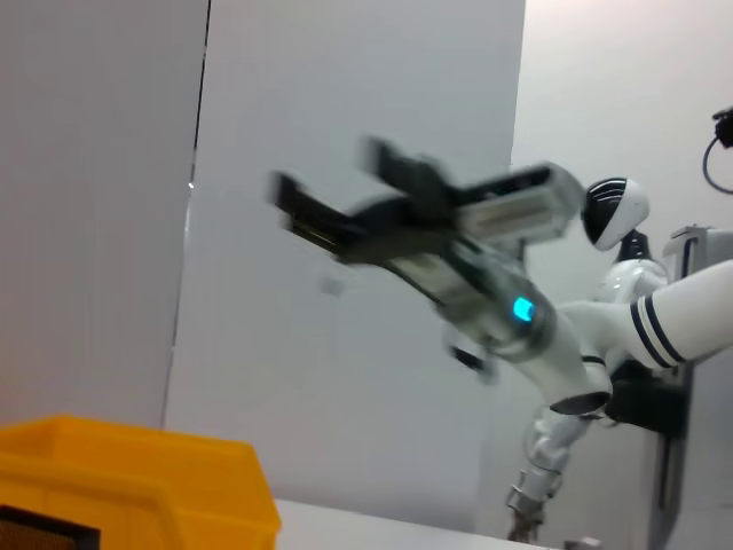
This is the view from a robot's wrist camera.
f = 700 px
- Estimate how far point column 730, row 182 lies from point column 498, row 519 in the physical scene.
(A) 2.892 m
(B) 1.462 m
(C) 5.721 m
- B
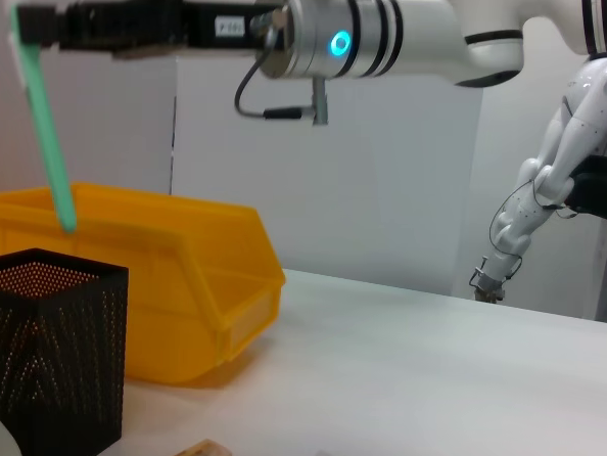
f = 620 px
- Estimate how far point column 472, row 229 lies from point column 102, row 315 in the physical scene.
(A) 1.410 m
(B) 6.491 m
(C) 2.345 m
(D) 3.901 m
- C
